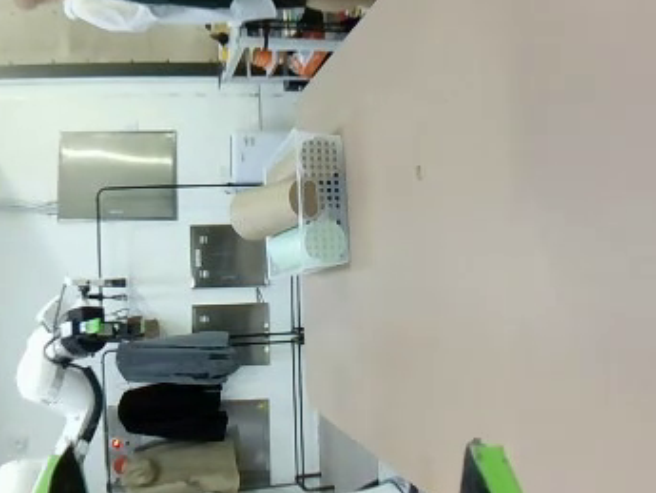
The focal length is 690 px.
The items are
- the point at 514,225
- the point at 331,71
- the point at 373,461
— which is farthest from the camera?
the point at 373,461

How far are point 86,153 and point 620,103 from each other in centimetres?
406.7

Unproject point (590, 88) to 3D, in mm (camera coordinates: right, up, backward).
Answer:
(183, 108, -448)

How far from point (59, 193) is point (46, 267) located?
46.6cm

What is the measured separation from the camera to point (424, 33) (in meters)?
0.71

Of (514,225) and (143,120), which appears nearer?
(514,225)

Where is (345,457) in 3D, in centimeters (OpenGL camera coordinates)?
(11.5, -125.1, -398.4)

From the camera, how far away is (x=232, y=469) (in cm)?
412.9

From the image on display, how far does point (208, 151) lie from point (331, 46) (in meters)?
1.41

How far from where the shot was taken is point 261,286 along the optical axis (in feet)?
14.27

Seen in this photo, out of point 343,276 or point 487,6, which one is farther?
point 343,276

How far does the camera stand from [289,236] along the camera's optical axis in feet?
3.43

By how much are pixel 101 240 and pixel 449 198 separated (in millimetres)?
3720

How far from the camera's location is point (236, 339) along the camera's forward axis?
429.4 centimetres

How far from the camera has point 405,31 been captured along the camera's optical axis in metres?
0.77

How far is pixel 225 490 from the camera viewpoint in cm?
400.1

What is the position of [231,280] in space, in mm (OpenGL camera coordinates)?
(-605, -215, -4298)

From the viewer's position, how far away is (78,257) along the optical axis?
13.238 ft

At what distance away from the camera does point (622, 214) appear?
0.42 metres

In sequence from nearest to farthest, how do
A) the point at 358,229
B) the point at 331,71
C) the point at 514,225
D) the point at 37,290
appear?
the point at 514,225 < the point at 358,229 < the point at 331,71 < the point at 37,290

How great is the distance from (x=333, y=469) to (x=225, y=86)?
2535 millimetres

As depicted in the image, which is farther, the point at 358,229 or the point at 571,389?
the point at 358,229

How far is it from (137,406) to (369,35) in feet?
11.89
